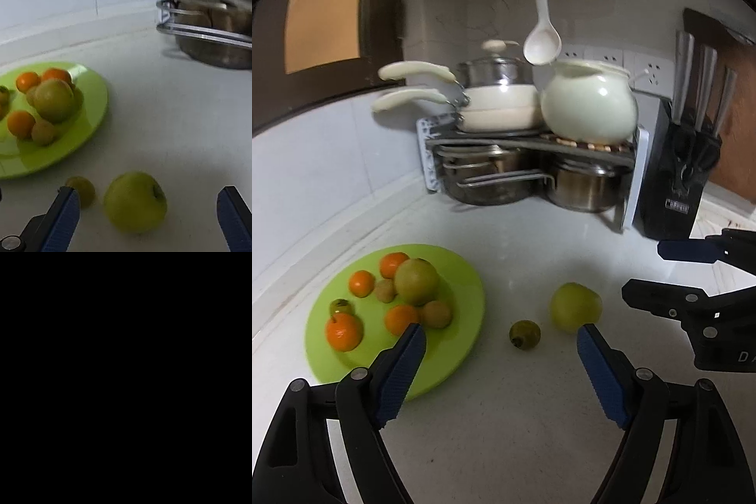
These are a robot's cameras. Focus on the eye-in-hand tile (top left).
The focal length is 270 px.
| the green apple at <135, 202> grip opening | 47 millimetres |
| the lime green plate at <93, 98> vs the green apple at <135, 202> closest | the green apple |
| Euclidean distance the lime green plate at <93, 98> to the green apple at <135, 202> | 169 millimetres |
